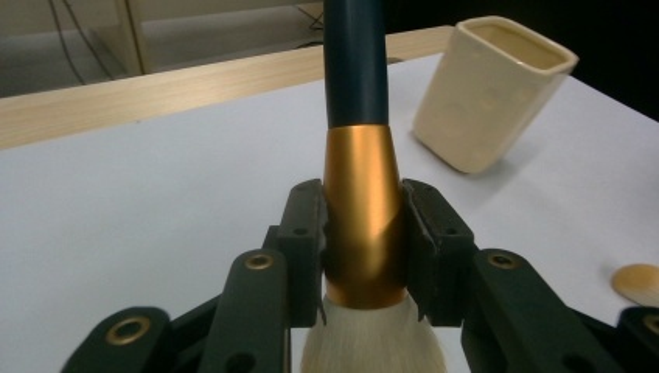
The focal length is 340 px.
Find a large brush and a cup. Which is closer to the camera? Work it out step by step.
Large brush: at (373, 338), depth ≈ 7.3 cm
Cup: at (504, 67), depth ≈ 24.0 cm
Comparison: 7.3 < 24.0
Closer: large brush
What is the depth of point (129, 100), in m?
0.32
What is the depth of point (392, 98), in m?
0.38
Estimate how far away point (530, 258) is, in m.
0.26
